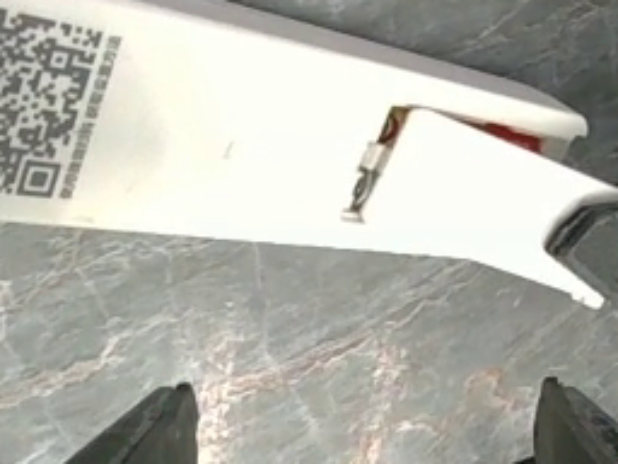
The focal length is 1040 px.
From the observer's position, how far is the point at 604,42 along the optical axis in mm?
242

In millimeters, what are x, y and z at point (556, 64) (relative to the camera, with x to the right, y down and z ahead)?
(57, -38, 236)

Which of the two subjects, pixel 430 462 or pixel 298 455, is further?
pixel 430 462

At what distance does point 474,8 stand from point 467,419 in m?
0.123

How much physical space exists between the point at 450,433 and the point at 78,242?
0.138 metres

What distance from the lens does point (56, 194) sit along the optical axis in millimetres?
153

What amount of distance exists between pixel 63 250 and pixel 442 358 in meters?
0.116

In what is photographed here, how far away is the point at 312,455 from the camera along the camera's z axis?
0.251 meters

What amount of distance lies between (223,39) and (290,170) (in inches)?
1.14

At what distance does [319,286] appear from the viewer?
0.225 metres

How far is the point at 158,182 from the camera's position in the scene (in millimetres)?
161

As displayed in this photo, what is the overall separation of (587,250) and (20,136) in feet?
0.366

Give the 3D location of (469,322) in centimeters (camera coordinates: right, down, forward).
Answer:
(4.2, 2.3, 26.4)

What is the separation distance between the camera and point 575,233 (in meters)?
0.202

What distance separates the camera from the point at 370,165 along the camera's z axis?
186mm

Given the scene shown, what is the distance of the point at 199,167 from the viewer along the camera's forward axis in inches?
6.47

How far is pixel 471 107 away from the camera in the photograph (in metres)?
0.195

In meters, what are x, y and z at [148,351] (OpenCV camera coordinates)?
(-0.031, 0.024, 0.206)

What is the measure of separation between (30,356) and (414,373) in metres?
0.105
